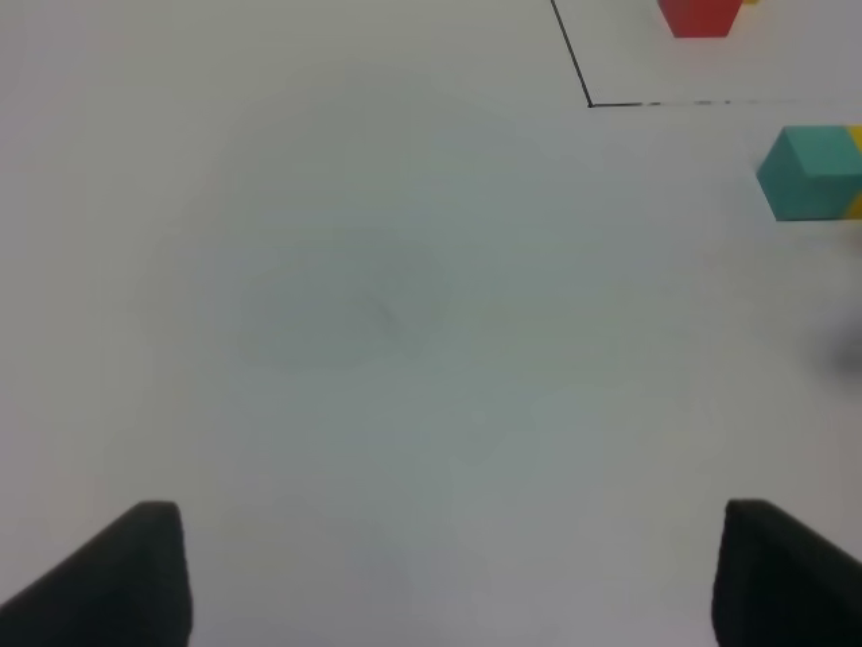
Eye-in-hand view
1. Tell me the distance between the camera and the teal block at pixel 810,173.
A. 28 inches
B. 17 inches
B. 17 inches
